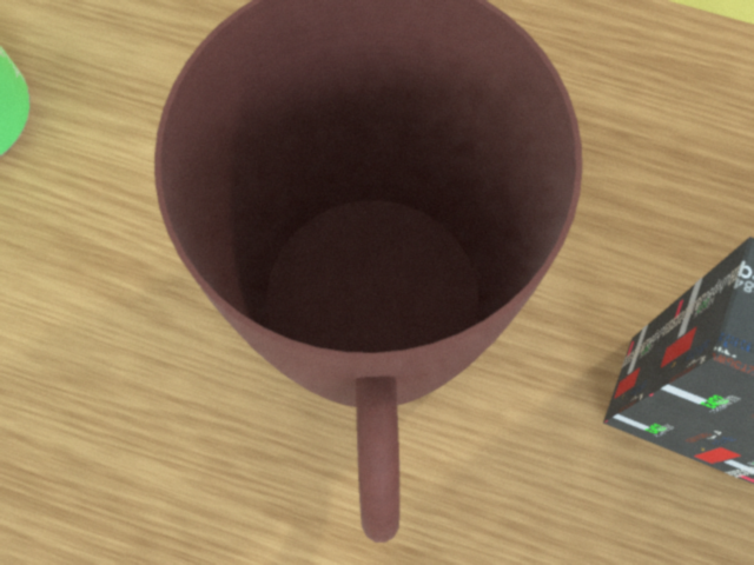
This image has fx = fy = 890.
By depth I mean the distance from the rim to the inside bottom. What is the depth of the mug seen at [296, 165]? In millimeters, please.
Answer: 124 mm
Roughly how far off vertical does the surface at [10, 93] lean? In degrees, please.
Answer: 0°
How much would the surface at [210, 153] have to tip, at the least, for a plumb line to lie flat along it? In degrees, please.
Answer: 3°
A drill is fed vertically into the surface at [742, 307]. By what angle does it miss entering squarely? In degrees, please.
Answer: 0°
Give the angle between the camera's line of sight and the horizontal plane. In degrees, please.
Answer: 73°
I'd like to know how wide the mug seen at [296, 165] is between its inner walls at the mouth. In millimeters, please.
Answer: 95 mm
